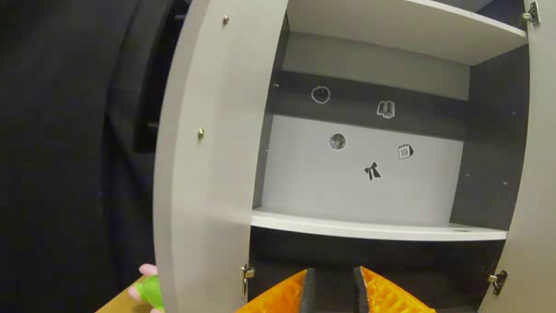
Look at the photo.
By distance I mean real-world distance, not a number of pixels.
The spot at (434,106) from the spot at (511,220), distance? Reply in plain English.

I'd say 36.8cm.

The spot at (295,102) from the spot at (356,135), distance? Reply in plain English.

I'd say 17.1cm.

The spot at (518,234) from the spot at (405,103), distance? Reply in plain English.

I'd say 42.9cm.

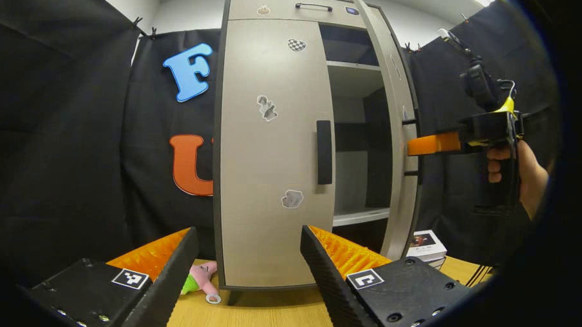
The spot at (185,15) from the spot at (99,174), distance? Reply in plain English.

I'd say 160.6cm.

The spot at (289,204) from the spot at (354,222), distance? Reply in plain English.

I'd say 20.4cm.

The spot at (304,169) from the spot at (272,206), distance? Reply in plain English.

I'd say 11.7cm.

